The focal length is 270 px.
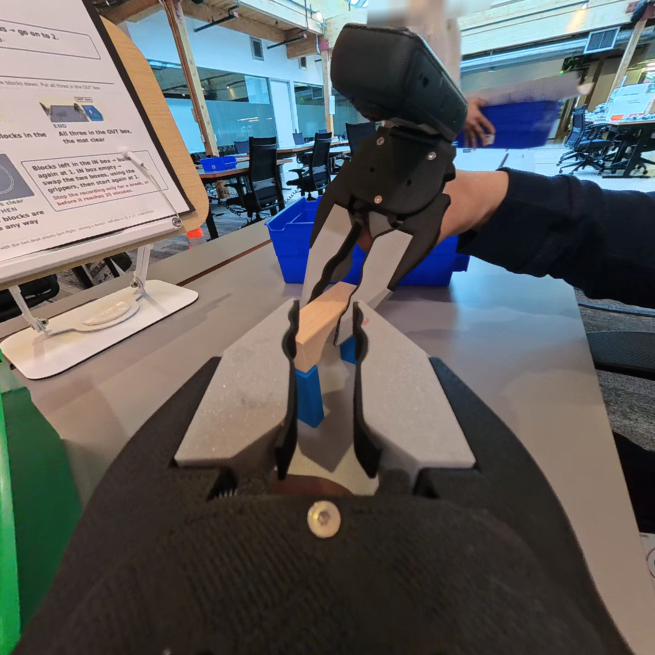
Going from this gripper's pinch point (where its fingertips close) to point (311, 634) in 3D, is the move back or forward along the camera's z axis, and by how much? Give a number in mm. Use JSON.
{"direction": "back", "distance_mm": 115}

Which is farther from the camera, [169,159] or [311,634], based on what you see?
[169,159]

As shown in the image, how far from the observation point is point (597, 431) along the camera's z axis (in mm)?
211

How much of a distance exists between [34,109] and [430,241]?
1.309 feet

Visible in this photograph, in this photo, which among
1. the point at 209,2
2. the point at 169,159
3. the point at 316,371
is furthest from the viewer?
the point at 209,2

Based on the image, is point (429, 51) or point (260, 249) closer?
point (429, 51)

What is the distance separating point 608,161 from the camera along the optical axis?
4469 millimetres

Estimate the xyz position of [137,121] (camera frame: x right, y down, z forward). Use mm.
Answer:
(-234, -254, 338)

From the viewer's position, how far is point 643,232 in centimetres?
23.5

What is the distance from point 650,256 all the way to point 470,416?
11.99 inches

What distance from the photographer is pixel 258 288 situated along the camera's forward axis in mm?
466

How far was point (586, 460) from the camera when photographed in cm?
19.4

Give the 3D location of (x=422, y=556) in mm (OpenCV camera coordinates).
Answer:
(16, 38, 45)

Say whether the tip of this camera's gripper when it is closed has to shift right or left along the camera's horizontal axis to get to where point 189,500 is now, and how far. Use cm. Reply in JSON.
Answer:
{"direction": "left", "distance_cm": 2.8}

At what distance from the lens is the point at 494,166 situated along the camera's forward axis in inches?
55.15

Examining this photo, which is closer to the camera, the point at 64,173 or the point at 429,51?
the point at 429,51

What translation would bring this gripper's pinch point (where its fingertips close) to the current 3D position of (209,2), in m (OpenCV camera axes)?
(-2.104, -5.810, 4.768)

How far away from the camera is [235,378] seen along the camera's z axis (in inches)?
3.36

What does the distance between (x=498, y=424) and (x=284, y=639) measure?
6.4 cm

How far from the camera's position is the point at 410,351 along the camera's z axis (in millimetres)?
97

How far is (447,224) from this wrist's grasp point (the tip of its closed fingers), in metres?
0.14

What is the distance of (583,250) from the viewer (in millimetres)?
250

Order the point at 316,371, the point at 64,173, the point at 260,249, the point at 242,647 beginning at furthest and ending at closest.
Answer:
the point at 260,249 > the point at 64,173 > the point at 316,371 > the point at 242,647

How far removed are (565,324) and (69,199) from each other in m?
0.57

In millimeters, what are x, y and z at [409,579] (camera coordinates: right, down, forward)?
(13, 39, 43)

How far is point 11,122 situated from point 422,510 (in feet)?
1.45

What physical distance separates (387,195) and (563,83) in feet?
2.46
